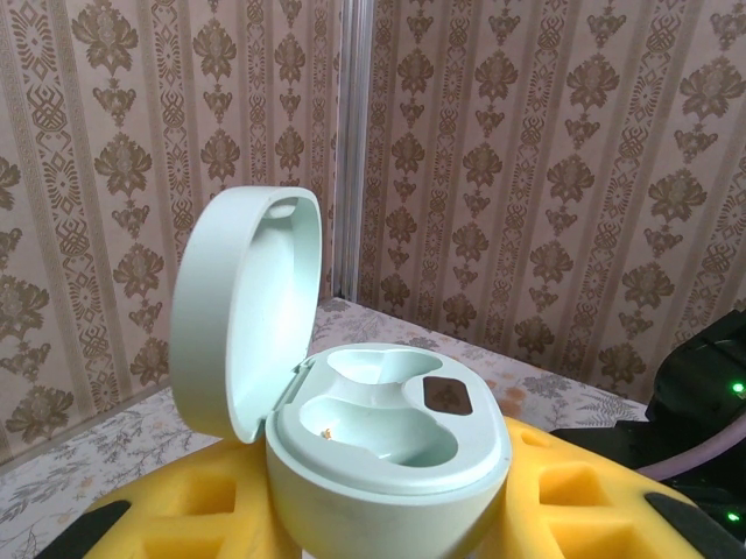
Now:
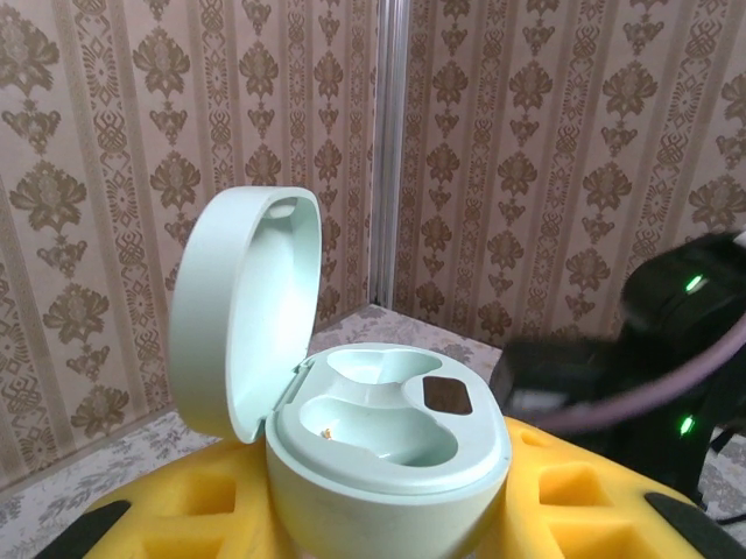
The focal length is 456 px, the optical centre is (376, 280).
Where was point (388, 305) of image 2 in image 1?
[353, 298]
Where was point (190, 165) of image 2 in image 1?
[140, 149]
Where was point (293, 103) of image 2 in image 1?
[252, 86]
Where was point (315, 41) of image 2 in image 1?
[275, 22]
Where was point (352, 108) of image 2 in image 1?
[315, 95]
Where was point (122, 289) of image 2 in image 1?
[65, 281]
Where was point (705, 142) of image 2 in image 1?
[664, 136]
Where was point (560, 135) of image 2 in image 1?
[524, 127]
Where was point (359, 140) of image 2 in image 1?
[322, 128]
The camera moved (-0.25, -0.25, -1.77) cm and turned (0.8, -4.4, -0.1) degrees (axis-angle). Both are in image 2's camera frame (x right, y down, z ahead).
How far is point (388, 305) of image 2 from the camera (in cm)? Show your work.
In image 1: (353, 298)
Lens distortion: small
With the camera's turn undone = (353, 298) rotated by (-0.8, 4.4, 0.1) degrees = (388, 304)
Parallax in y = 304 - 305 = -1 px, too small to triangulate
Depth by eye ≈ 99.4 cm
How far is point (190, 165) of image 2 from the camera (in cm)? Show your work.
In image 1: (140, 149)
Lens distortion: small
With the camera's turn undone = (140, 149) rotated by (-0.8, 4.4, 0.1) degrees = (184, 160)
Parallax in x = 184 - 190 = -6 px, too small to triangulate
Depth by eye ≈ 58.5 cm
